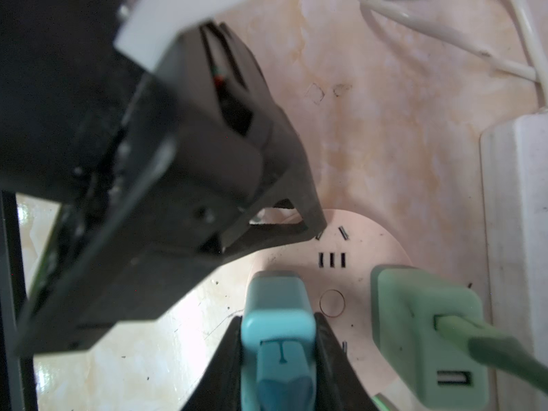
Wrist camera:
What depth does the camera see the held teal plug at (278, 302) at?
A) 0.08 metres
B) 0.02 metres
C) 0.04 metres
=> A) 0.08 metres
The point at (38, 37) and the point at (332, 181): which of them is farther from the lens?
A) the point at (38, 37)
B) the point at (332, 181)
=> B) the point at (332, 181)
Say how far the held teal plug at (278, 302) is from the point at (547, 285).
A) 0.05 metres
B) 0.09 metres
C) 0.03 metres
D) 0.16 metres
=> D) 0.16 metres
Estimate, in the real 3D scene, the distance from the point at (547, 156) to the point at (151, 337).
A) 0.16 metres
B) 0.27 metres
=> B) 0.27 metres
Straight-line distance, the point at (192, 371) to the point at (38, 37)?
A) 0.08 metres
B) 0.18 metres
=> B) 0.18 metres
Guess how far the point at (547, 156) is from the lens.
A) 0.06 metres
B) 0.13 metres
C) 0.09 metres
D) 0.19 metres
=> B) 0.13 metres
